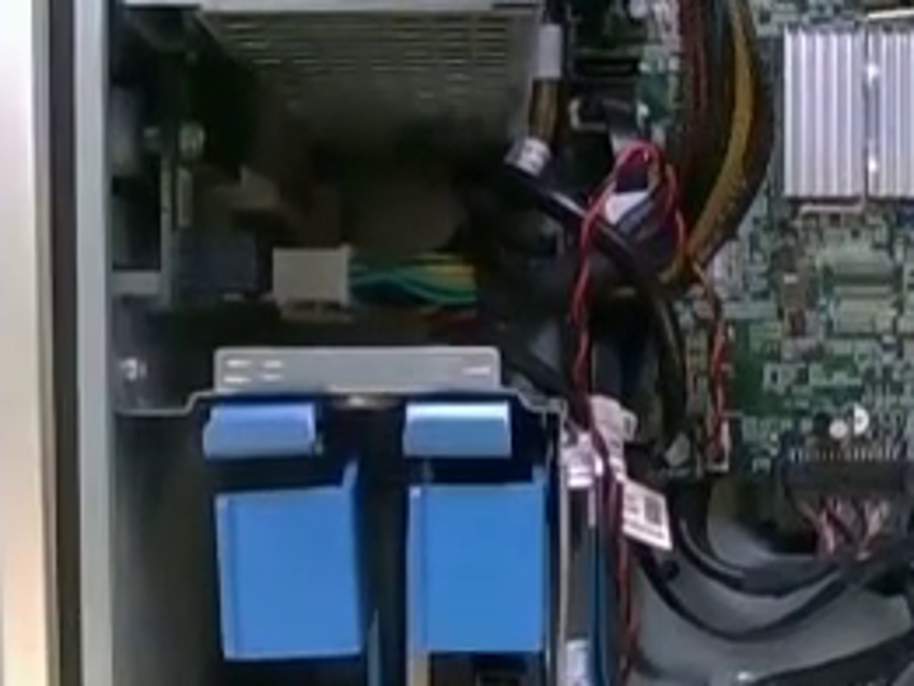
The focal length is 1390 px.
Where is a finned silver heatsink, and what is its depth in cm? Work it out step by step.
Pixel: (873, 85)
Endpoints: (866, 23), (870, 197)
Size in the image = sqrt((870 - 866)^2 + (197 - 23)^2) = 174 px
Physical size ≈ 4.3 cm
Distance from the camera = focal length * physical size / size in the image = 1390 * 4.3 / 174 = 34.4 cm
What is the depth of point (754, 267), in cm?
35.0
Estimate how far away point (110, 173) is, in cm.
20.6
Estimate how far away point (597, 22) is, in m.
0.346
